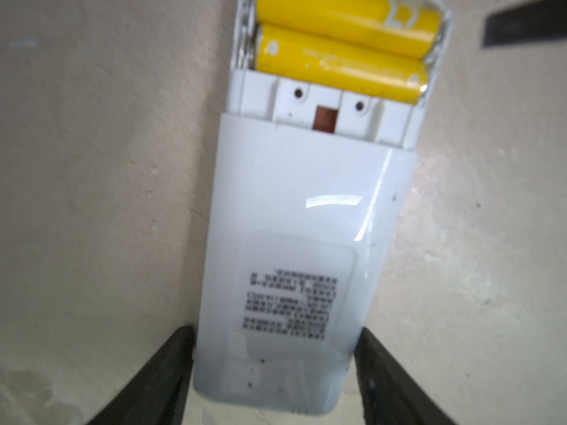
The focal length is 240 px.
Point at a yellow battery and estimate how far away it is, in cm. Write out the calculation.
Pixel: (295, 55)
Endpoints: (255, 45), (426, 85)
Span in pixels = sqrt((426 - 255)^2 + (85 - 45)^2) = 176 px
Real span ≈ 4.2 cm
Depth = focal length * real span / span in pixels = 240 * 4.2 / 176 = 5.7 cm
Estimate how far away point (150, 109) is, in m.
0.071
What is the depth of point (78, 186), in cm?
7.8
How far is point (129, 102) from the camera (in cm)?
7.1
